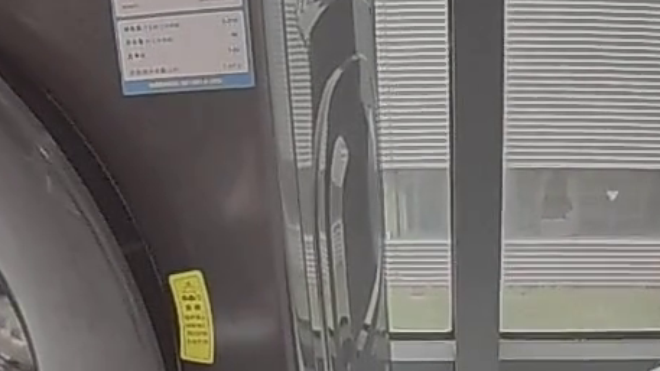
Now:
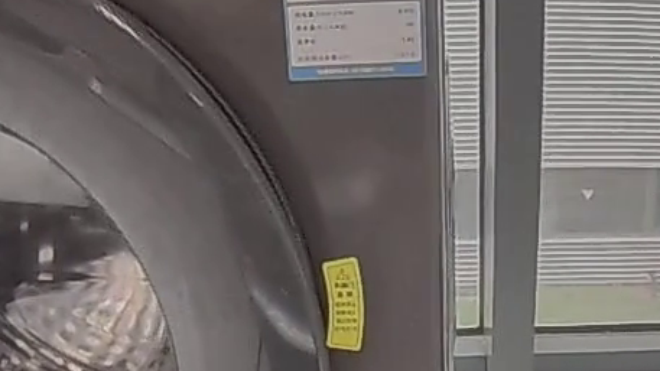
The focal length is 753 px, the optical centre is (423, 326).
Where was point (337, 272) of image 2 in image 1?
[184, 284]
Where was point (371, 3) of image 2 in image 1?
[196, 15]
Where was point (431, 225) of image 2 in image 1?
[281, 238]
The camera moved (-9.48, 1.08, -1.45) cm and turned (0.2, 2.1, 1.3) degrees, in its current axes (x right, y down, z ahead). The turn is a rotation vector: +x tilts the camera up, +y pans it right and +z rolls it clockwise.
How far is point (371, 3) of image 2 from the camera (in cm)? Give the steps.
In image 1: (196, 15)
Lens distortion: too large to triangulate
Depth by eye ≈ 33.3 cm
